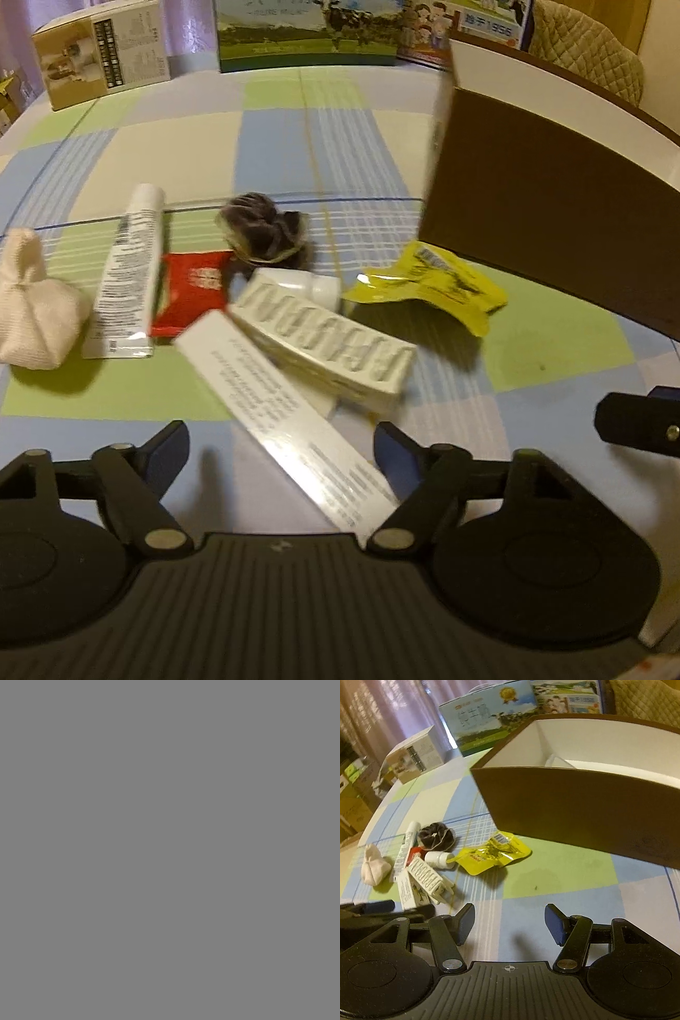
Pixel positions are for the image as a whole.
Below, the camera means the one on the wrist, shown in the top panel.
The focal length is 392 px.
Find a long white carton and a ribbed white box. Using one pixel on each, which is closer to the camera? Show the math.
Long white carton: pixel (287, 424), depth ~ 14.5 cm
Ribbed white box: pixel (334, 345), depth ~ 16.8 cm
Comparison: 14.5 < 16.8
Closer: long white carton
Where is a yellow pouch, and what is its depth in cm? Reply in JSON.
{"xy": [437, 283], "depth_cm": 20.8}
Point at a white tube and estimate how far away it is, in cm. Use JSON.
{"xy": [130, 277], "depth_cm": 23.8}
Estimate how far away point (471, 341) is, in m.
0.218
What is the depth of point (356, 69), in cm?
47.1
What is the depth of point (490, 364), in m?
0.209
